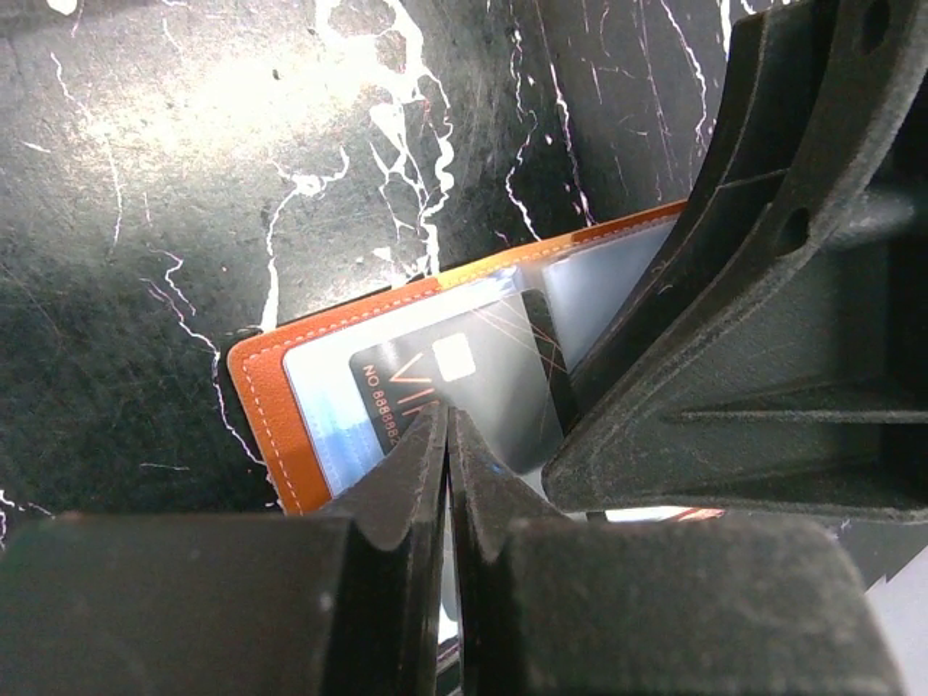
- How much space is there between your fingertips and the black VIP card at pixel (490, 361) (millimeters)?
- 20 millimetres.
